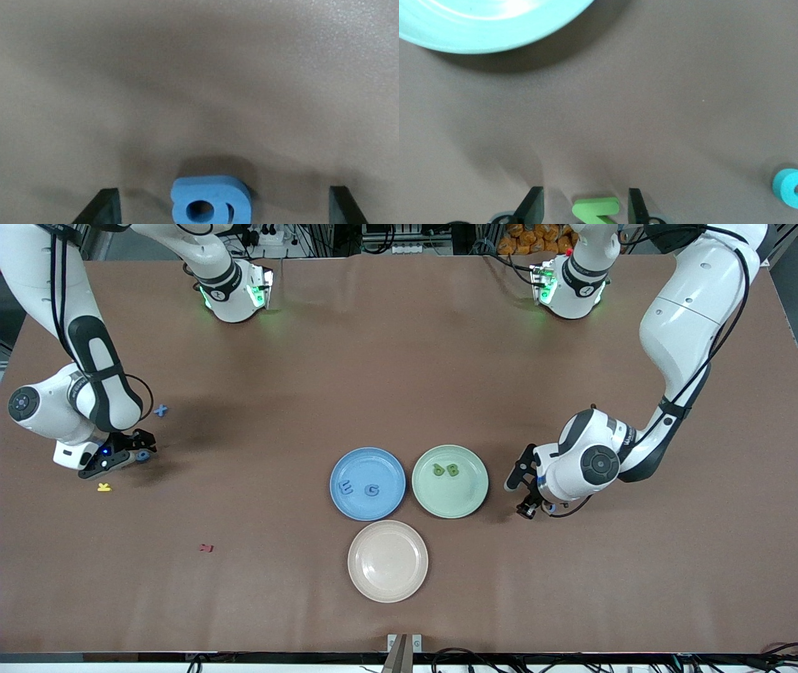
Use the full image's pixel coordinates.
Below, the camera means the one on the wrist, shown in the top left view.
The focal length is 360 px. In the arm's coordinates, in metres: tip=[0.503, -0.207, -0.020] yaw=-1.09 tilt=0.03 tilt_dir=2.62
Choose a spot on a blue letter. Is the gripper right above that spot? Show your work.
Blue letter: pixel (211, 204)
Going straight down, the gripper lands at: (225, 193)
Offset right in the image: about -0.005 m
Offset up in the image: about 0.001 m
Image right, in the arm's axes = (cos(yaw), sin(yaw)) = (cos(-1.09), sin(-1.09)) = (0.462, -0.887)
Image up, in the arm's axes = (-sin(yaw), cos(yaw)) = (0.887, 0.462)
Move = offset right * image right + offset up * image up = -0.005 * (0.462, -0.887) + 0.001 * (0.887, 0.462) = (-0.001, 0.005) m
New position = tip + move = (0.503, -0.207) + (-0.001, 0.005) = (0.502, -0.202) m
Length of the move = sqrt((-0.001)^2 + 0.005^2) = 0.005 m
Lined up (within 0.02 m)? 0.005 < 0.02, so yes
